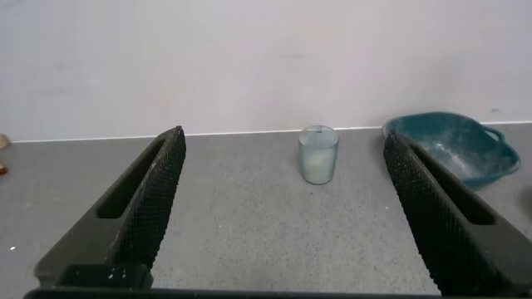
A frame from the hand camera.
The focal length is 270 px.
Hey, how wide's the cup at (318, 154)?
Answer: 74 millimetres
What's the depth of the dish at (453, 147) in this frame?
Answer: 607 millimetres
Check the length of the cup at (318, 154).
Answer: 130 millimetres
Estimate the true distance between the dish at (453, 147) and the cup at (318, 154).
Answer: 332 millimetres
